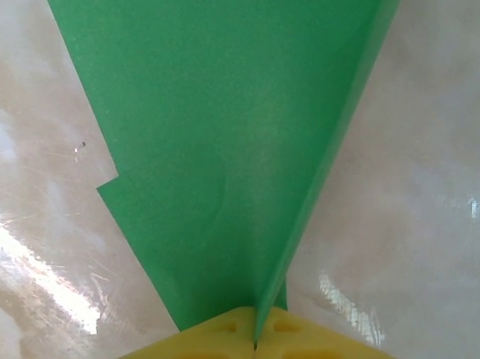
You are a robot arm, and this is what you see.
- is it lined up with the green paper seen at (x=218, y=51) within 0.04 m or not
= no
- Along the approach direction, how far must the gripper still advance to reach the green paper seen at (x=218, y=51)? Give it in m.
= 0.025
